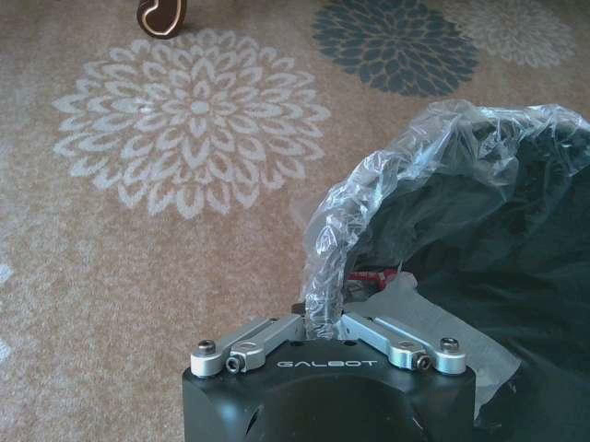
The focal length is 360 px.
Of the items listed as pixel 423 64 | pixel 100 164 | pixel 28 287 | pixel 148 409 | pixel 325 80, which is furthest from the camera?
pixel 423 64

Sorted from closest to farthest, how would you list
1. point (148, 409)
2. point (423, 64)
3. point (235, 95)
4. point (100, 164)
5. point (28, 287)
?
point (148, 409) → point (28, 287) → point (100, 164) → point (235, 95) → point (423, 64)

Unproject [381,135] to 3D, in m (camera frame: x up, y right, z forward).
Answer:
(0.161, 0.151, 0.647)

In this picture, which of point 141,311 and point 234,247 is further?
point 234,247

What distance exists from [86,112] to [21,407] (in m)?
0.43

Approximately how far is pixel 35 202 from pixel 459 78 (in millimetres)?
801

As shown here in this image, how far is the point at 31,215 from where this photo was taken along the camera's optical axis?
0.49 m

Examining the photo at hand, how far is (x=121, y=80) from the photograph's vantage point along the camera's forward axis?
63.1cm

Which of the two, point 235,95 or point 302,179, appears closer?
point 302,179

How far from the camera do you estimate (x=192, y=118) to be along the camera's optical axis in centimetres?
60.9

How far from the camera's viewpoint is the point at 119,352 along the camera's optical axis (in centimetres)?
41.8

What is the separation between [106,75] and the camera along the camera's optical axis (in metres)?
0.63

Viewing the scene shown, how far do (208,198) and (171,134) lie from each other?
0.457ft

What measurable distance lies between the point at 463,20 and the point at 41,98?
36.24 inches

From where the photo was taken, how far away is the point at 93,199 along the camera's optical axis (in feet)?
1.68

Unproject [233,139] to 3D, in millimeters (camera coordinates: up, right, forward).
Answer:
(143, -104, 599)

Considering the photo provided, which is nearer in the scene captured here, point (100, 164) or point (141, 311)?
point (141, 311)

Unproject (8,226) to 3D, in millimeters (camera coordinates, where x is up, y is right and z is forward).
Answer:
(0, -380, 475)

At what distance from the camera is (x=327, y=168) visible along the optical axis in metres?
0.59

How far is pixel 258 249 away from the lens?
506 mm

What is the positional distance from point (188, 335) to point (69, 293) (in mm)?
157

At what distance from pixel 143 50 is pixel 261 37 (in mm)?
233

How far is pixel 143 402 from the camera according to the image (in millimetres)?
396
